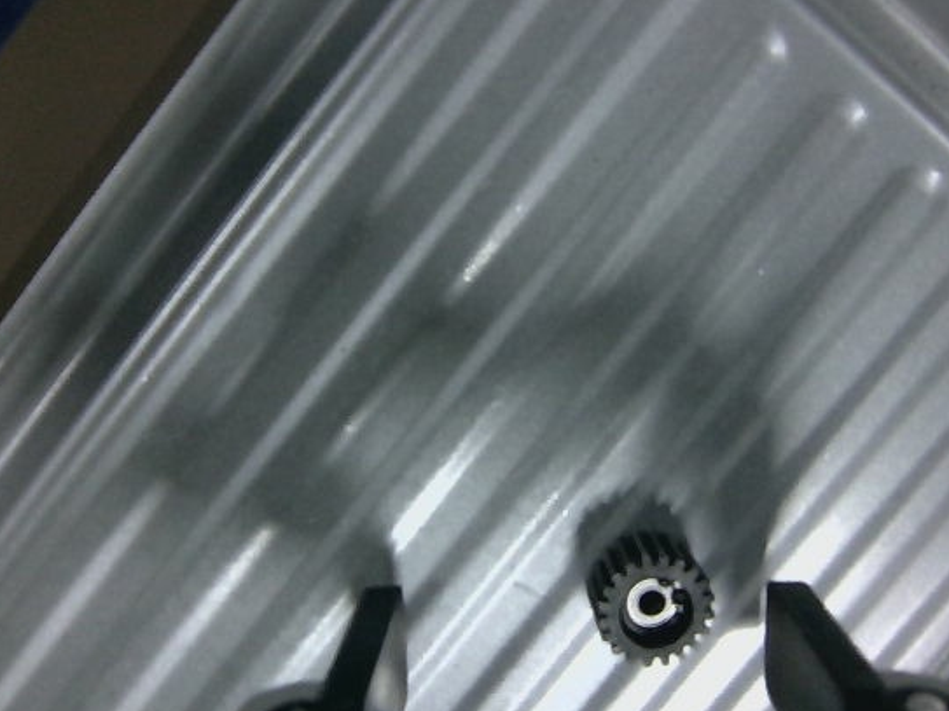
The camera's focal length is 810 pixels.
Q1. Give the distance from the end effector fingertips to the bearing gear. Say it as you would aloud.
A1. Two centimetres

